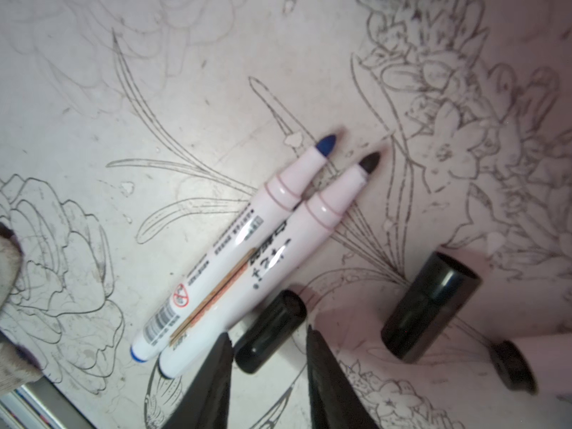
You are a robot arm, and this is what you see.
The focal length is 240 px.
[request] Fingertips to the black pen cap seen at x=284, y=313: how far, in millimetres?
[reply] 18
